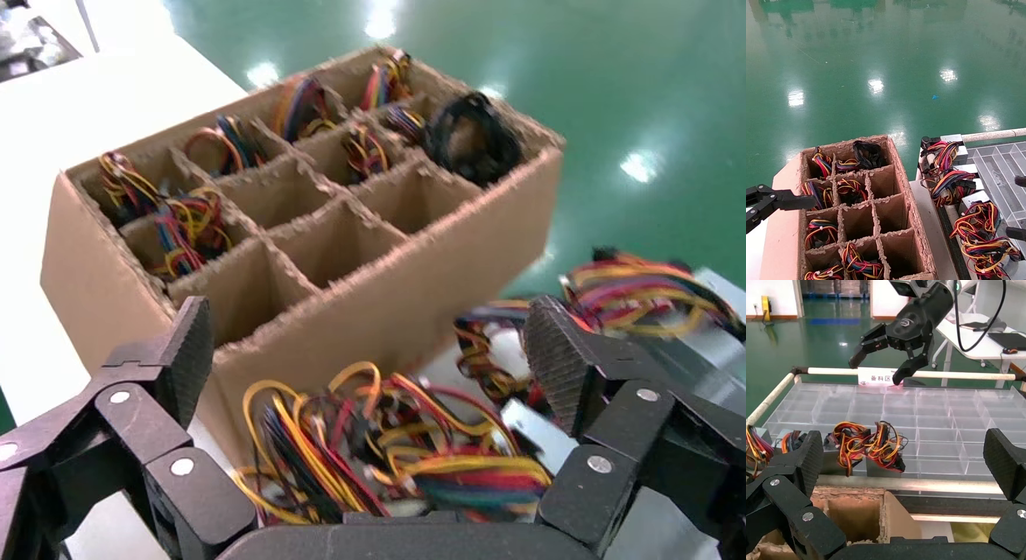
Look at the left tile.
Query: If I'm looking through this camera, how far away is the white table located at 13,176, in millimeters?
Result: ~781 mm
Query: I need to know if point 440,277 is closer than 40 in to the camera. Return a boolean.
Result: true
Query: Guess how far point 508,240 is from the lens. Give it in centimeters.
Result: ~49.4 cm
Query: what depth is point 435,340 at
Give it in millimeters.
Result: ~491 mm
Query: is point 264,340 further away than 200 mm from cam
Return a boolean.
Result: true
